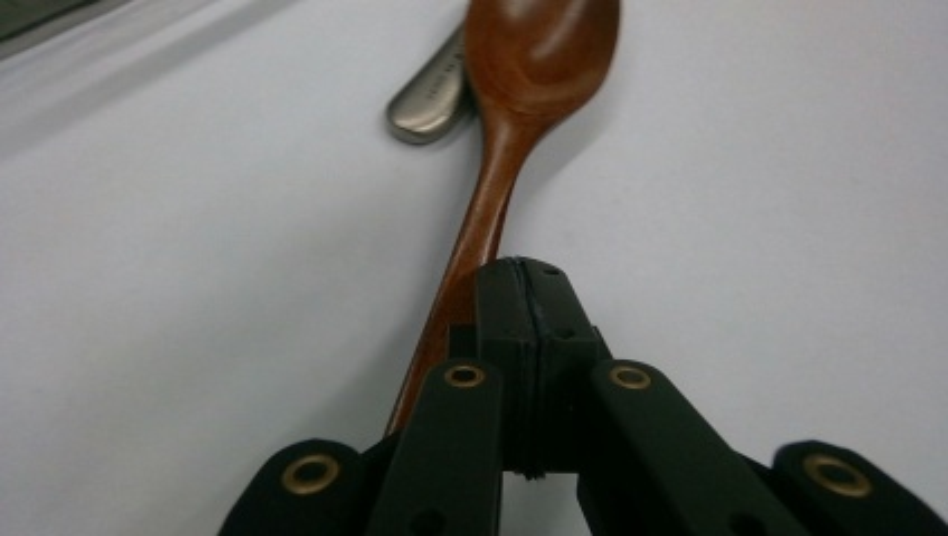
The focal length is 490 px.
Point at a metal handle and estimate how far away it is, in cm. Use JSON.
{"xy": [430, 106], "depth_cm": 13.1}
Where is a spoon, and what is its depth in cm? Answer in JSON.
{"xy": [542, 52], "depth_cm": 11.1}
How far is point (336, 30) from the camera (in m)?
0.146
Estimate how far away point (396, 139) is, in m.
0.133
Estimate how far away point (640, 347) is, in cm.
11.6
